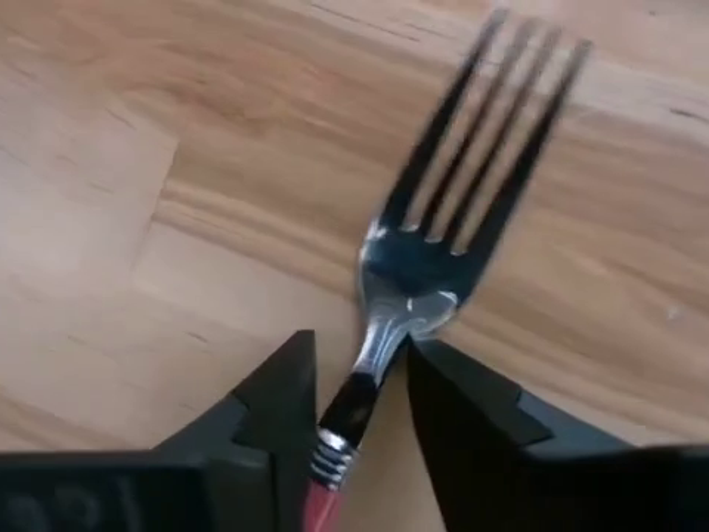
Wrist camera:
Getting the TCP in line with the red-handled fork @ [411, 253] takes 1 centimeter right and 2 centimeters up.
